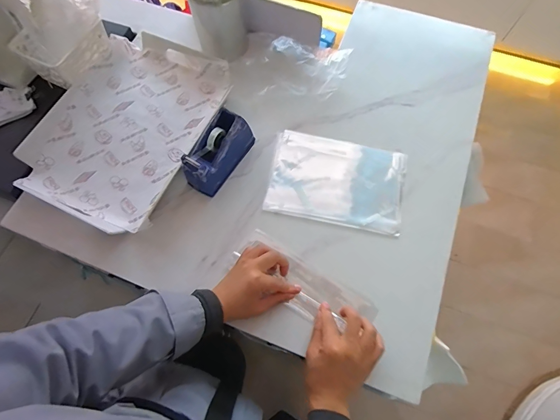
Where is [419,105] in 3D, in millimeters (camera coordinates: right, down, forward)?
(269, -203, 661)

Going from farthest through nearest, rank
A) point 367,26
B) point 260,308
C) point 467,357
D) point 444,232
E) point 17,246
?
1. point 17,246
2. point 467,357
3. point 367,26
4. point 444,232
5. point 260,308

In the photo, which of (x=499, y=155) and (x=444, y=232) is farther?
(x=499, y=155)

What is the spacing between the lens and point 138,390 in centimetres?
44.0

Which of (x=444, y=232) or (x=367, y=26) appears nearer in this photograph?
(x=444, y=232)

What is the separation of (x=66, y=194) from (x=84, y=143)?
107 mm

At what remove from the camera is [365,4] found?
0.749 m

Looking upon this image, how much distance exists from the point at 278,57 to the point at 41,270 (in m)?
1.500

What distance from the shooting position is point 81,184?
57.7cm

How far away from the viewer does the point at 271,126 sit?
2.073 ft

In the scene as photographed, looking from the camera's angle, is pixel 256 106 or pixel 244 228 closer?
pixel 244 228

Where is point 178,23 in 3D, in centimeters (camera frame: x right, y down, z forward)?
(-24.0, -44.0, 78.1)

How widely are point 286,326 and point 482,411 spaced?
1137 millimetres

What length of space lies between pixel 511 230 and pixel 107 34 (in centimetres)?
149.1

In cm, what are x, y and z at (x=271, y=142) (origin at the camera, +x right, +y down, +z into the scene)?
(-1.7, -12.6, 62.2)

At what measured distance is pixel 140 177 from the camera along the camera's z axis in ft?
1.922

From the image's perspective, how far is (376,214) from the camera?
57.4cm

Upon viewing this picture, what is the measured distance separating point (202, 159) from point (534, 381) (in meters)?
1.536

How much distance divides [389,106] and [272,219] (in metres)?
0.322

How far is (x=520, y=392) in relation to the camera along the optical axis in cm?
127.1

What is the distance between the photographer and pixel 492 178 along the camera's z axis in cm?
165.3

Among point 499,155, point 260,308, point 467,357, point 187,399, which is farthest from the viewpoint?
point 499,155

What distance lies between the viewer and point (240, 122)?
0.548m
